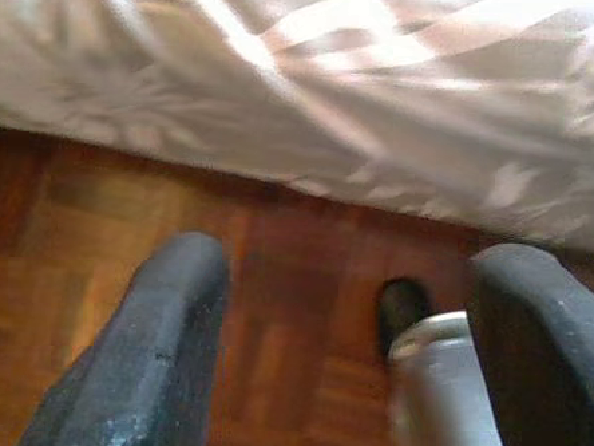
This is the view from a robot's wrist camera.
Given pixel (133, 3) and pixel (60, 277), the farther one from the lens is pixel (60, 277).
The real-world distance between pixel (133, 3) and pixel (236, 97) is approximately 67 millimeters.
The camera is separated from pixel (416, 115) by 281 millimeters.
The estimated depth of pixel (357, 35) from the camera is 266 millimeters.
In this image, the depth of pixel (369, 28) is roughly 264 millimeters.
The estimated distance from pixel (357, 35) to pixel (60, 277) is 571 millimeters.
